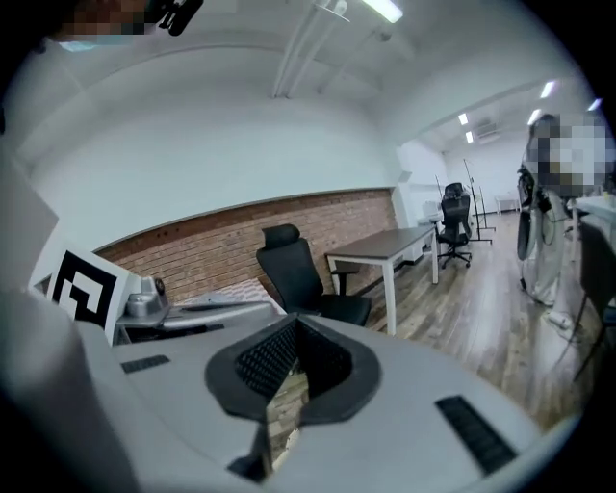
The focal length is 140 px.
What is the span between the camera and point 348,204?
1.782 m

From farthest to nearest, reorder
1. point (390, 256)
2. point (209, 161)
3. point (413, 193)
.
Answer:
point (413, 193), point (209, 161), point (390, 256)

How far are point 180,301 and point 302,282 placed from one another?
42.51 inches

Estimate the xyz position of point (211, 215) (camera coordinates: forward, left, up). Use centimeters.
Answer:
(116.1, 78.1, 28.4)

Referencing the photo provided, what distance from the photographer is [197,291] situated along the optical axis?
43.33 inches

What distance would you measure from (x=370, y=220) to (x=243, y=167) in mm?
1725

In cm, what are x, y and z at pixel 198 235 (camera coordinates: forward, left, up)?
(111.9, 87.6, 10.3)

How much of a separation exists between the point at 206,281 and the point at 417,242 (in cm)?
191.7

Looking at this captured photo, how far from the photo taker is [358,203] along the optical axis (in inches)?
73.10

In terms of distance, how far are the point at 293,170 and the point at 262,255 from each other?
2.962ft

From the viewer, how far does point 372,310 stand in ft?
4.752

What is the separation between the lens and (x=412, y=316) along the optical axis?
1.130 metres

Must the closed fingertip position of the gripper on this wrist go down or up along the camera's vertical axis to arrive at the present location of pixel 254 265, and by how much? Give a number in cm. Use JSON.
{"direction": "down", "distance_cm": 11.4}

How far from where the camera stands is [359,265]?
1.168 meters

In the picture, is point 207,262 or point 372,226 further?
point 372,226

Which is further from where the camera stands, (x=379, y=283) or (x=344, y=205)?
(x=379, y=283)

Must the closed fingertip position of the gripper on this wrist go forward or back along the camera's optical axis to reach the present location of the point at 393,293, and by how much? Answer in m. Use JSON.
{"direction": "forward", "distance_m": 0.853}

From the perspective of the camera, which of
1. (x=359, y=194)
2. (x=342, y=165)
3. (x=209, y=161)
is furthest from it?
(x=359, y=194)

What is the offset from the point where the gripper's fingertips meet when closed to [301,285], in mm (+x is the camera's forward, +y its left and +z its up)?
(1003, -22, -244)

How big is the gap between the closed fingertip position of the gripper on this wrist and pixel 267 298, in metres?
0.724

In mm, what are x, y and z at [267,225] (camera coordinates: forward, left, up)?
(1365, 312, 205)

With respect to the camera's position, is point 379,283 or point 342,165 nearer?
point 342,165

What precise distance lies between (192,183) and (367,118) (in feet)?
9.156

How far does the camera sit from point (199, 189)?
3.307 ft

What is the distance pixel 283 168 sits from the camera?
1300 millimetres

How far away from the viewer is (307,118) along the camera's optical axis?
1.416 metres

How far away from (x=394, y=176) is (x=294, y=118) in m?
1.775
